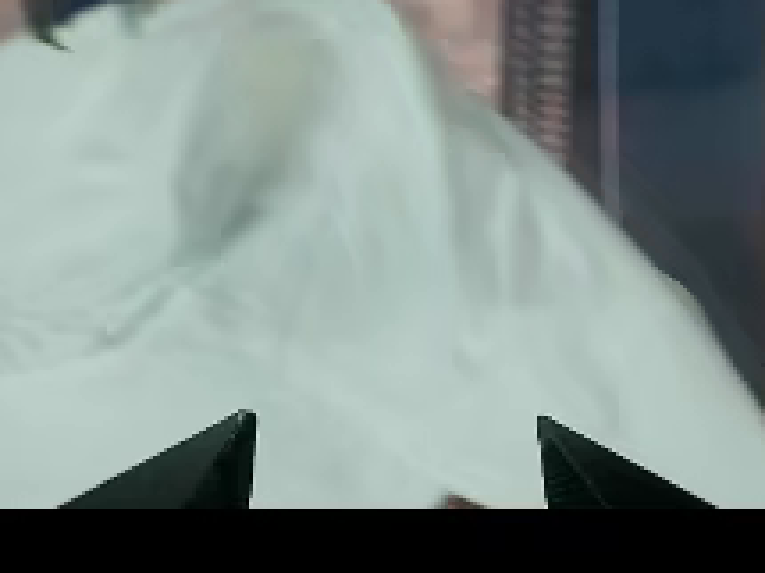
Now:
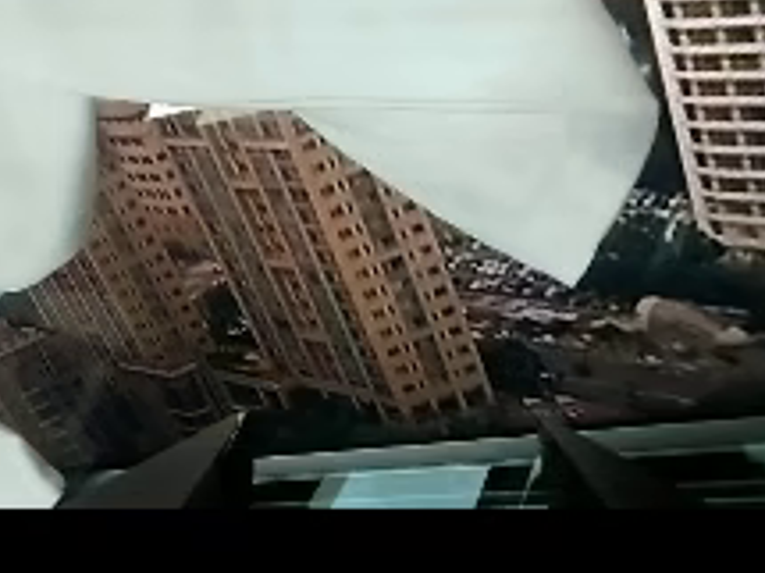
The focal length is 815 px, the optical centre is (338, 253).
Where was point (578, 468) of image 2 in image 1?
on the gripper
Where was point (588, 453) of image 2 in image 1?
on the gripper
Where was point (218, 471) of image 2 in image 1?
on the gripper
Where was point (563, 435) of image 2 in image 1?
on the gripper
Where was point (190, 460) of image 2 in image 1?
on the gripper
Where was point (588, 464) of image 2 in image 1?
on the gripper
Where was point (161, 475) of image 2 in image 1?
on the gripper
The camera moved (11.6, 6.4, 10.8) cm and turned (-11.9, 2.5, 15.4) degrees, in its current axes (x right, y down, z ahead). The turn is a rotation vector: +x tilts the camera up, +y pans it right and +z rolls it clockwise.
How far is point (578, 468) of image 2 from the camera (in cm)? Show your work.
Same point in image 1: it moves with the camera, so can't triangulate
Depth ~ 16.5 cm
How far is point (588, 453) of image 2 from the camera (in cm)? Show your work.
Same point in image 1: it moves with the camera, so can't triangulate
Depth ~ 16.7 cm
